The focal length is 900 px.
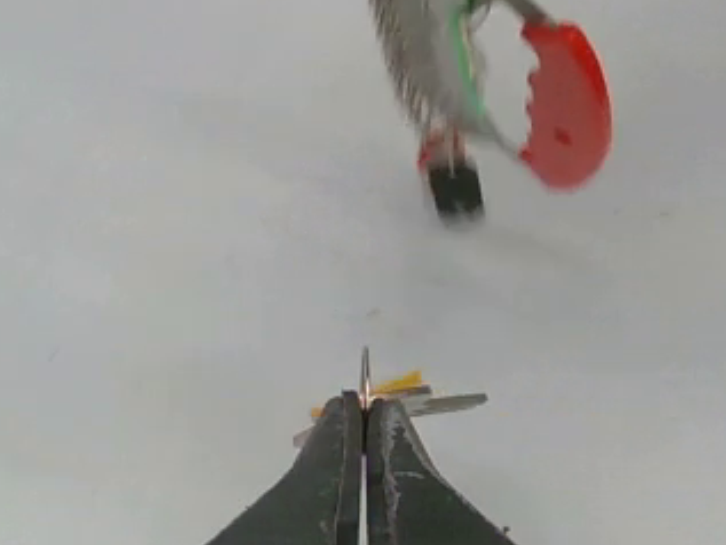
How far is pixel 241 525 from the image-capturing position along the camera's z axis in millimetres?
92

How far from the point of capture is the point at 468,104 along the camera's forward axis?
0.282 meters

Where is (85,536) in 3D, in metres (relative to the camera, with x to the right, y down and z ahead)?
(-0.137, 0.131, 0.437)

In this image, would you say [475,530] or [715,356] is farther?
[715,356]

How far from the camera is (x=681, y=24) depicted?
450 mm

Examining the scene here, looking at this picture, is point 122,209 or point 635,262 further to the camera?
point 122,209

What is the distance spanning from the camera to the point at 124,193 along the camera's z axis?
1.680 feet

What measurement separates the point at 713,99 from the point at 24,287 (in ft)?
1.245

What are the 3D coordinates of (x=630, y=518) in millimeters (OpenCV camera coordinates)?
(112, 103, 369)

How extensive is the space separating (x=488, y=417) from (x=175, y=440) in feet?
0.515

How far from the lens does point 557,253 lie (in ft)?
1.390

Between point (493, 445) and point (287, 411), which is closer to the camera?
point (493, 445)

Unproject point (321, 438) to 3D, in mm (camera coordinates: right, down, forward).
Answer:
(-6, 23, 123)

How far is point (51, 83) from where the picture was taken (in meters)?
0.559

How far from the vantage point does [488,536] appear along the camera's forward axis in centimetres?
8.8

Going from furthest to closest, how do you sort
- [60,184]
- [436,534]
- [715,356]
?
[60,184], [715,356], [436,534]

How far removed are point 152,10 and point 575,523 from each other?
1.285 feet

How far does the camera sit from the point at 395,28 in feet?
0.862

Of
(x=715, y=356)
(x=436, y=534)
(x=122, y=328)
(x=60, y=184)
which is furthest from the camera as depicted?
(x=60, y=184)

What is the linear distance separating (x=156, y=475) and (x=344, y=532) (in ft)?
1.212

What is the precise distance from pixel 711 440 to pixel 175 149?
0.322 metres

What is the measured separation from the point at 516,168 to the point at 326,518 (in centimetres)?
37.0

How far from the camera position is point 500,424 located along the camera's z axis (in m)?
0.400
